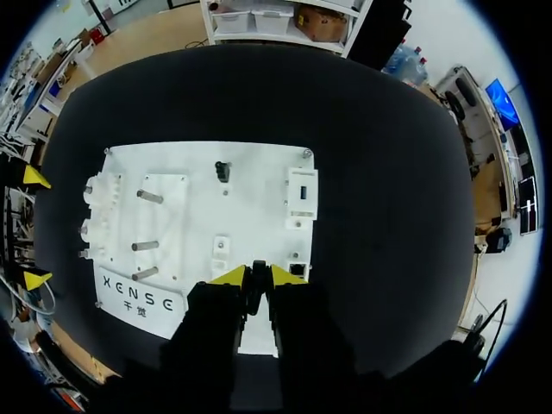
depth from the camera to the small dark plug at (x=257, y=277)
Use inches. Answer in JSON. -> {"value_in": 4.1}
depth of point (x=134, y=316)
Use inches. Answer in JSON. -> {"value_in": 6.2}
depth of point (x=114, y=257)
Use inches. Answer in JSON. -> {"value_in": 6.7}
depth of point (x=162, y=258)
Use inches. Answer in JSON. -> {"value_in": 6.7}
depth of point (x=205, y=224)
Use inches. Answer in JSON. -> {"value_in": 7.2}
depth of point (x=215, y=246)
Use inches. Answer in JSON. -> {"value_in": 7.1}
